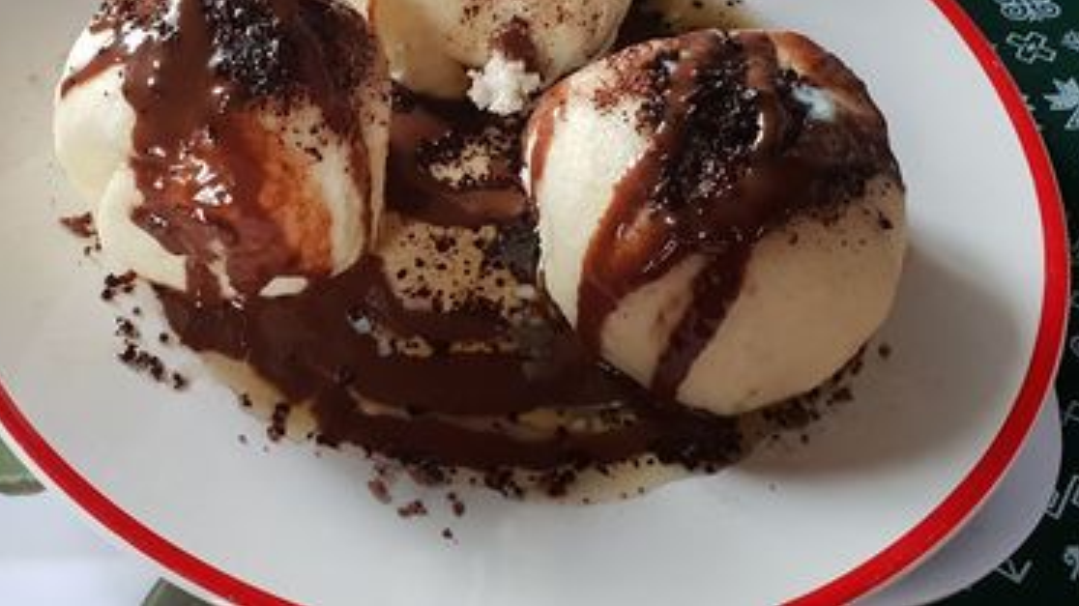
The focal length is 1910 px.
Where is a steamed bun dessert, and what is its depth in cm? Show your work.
Location: (717, 213)
Edges: (584, 68), (848, 358)
Apparent size = sqrt((848 - 584)^2 + (358 - 68)^2) = 392 px
True size: about 9.4 cm
Distance = focal length * true size / apparent size = 1910 * 9.4 / 392 = 45.8 cm
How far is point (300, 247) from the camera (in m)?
0.474
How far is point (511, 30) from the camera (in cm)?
52.5
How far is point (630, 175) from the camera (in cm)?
45.9
